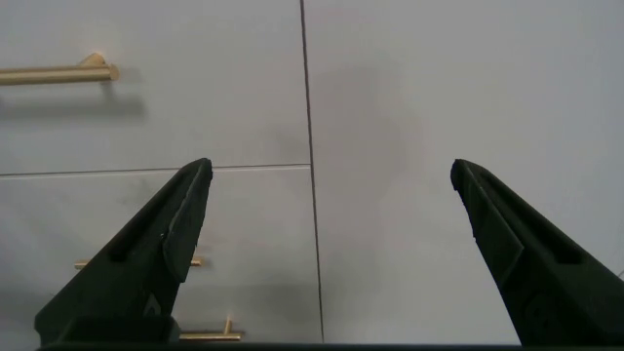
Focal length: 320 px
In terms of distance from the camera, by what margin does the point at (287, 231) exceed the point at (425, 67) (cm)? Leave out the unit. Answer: 12.8
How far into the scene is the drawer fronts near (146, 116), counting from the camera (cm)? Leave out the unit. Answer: 29.2
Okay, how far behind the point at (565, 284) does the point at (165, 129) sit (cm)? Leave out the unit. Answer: 23.3
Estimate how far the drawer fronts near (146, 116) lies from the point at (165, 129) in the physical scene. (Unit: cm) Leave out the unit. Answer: 1.9
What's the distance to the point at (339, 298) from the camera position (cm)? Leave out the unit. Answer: 47.1
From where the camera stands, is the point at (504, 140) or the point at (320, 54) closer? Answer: point at (320, 54)
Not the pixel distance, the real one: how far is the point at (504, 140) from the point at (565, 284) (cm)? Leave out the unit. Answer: 30.3
